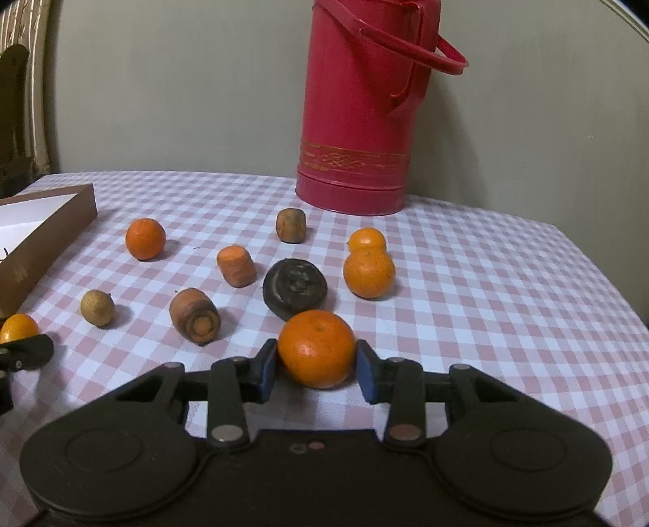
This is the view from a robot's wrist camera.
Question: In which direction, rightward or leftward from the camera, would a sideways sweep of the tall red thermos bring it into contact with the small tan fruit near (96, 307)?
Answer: leftward

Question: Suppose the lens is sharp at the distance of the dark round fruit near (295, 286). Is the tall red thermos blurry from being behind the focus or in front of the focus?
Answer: behind the focus

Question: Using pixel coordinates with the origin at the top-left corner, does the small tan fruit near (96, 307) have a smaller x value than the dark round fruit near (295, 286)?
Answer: yes

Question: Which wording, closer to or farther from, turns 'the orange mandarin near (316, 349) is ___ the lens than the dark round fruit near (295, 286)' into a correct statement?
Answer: closer to

